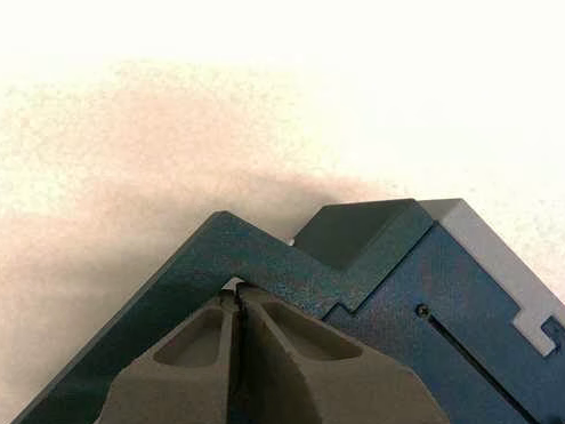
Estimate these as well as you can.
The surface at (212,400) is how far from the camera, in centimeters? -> 7.4 cm or so.
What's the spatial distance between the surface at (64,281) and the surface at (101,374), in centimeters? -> Around 8.5 cm.
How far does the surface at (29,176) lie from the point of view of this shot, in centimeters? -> Depth: 19.6 cm.
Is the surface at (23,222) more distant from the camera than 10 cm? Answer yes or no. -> Yes.
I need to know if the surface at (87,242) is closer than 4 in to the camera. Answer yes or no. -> No.
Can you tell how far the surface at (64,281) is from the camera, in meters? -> Somewhere near 0.199 m.
